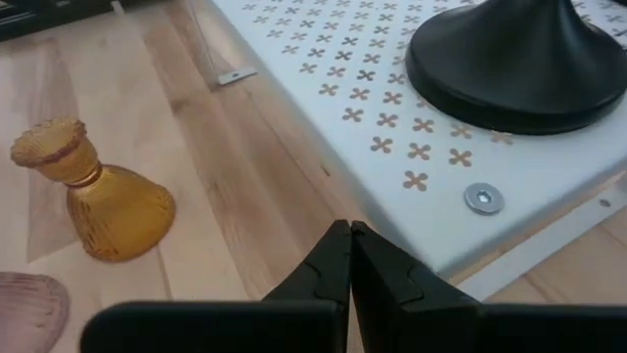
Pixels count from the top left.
> Looking at this photo, is the spot at pixel <318, 83> or the spot at pixel <277, 120> farther from where the picture was taken?
The spot at pixel <277, 120>
> Give me the depth of the spot at pixel <489, 222>. Round it.
0.08 m
> If I'm looking through this camera, how far away is the spot at pixel <83, 174>? Round it.
0.20 m
> Let me know the depth of the spot at pixel <441, 218>. Round it.
0.08 m
> Estimate how far from the lens the spot at pixel <429, 160> is. Round it.
0.09 m
> I'm checking: the spot at pixel <447, 152> further than 0.05 m from the camera?
Yes
> I want to know how far the spot at pixel <318, 83> is from the spot at pixel <429, 160>. Round it.
0.05 m
